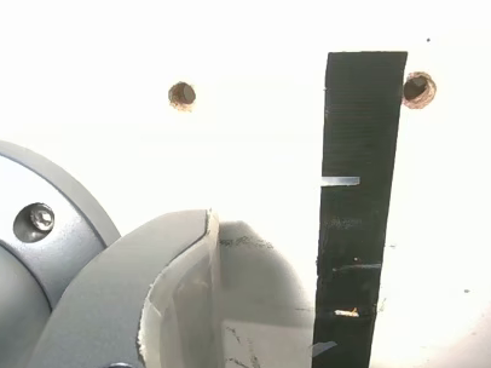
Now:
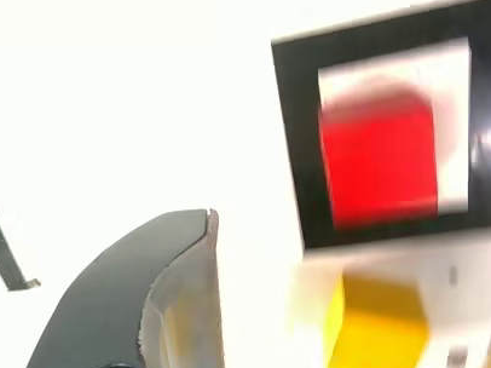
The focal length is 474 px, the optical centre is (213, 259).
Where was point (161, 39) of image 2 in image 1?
out of view
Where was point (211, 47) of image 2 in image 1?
out of view
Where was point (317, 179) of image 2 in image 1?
out of view
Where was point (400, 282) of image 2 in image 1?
out of view
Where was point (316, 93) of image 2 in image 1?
out of view
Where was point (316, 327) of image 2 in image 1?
out of view
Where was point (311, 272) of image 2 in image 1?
out of view
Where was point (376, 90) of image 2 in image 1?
out of view
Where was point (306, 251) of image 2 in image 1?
out of view
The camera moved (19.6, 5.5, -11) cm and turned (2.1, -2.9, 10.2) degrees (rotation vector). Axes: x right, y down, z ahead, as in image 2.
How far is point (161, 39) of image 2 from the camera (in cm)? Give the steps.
Match in image 1: out of view, so can't triangulate
Depth by eye ~ 21.3 cm
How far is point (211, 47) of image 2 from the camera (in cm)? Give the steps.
Match in image 1: out of view, so can't triangulate
Depth by eye ~ 21.0 cm
